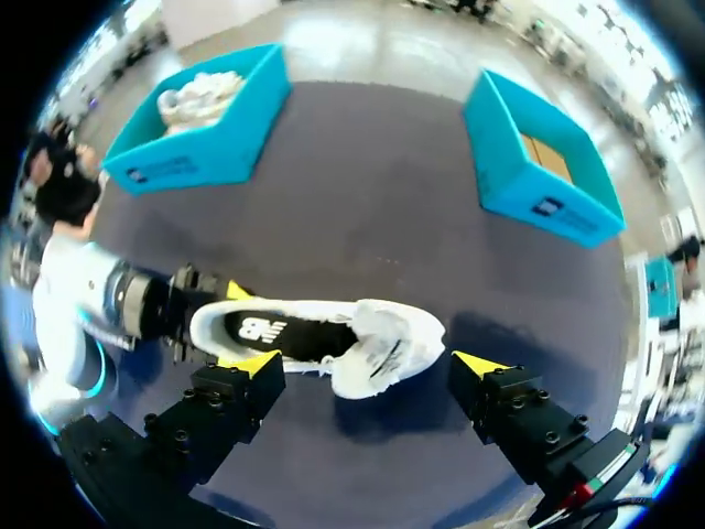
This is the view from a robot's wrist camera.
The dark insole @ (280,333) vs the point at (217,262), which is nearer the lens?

The dark insole @ (280,333), it seems.

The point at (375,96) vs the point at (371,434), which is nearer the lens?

The point at (371,434), it seems.

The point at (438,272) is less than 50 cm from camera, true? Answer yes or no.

Yes.

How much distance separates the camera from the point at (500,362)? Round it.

The camera is 31 cm from the point at (500,362).

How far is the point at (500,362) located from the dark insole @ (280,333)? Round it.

Looks like 33 cm.

